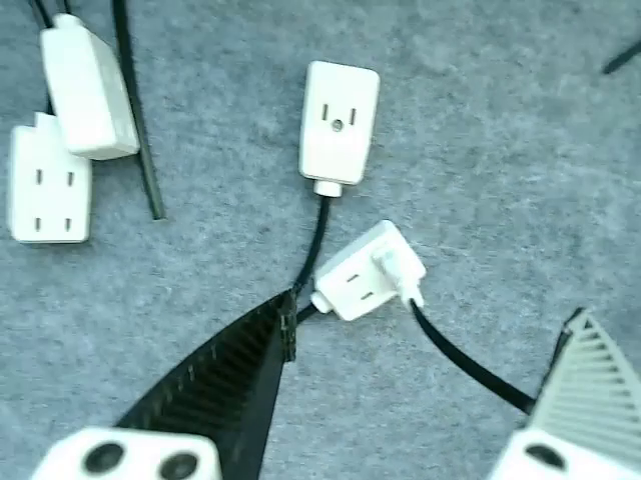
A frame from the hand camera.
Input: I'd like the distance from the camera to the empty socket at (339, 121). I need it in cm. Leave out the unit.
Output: 19.1
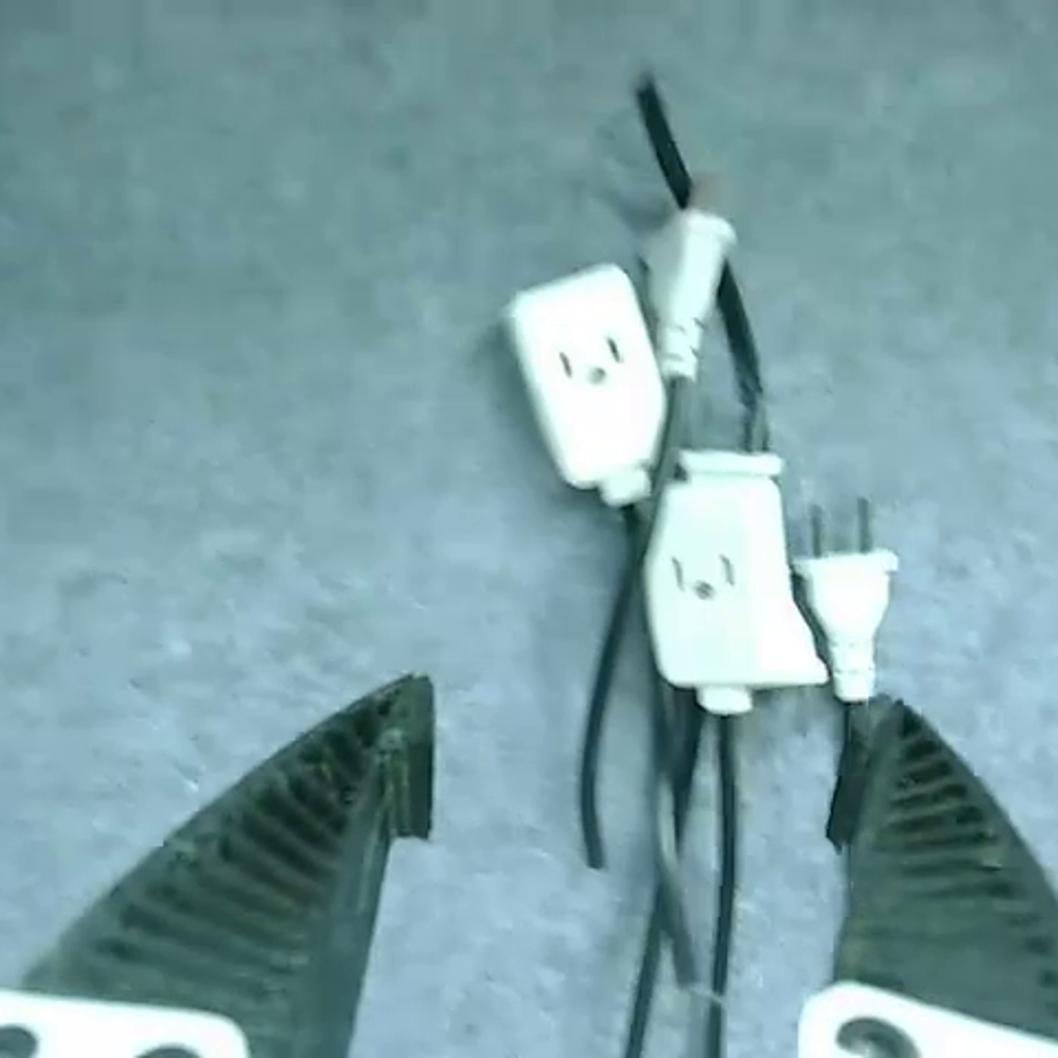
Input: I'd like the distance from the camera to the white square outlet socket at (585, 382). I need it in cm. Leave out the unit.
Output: 23.5
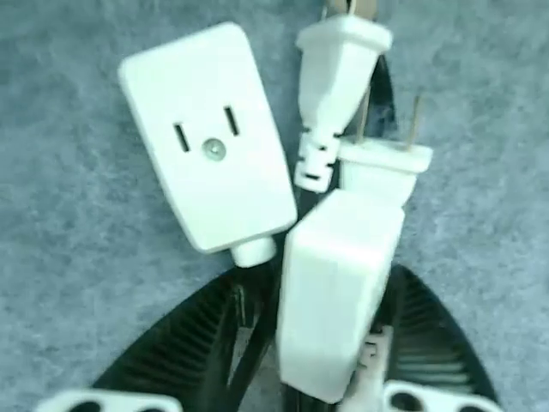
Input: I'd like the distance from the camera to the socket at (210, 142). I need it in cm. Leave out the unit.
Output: 8.8
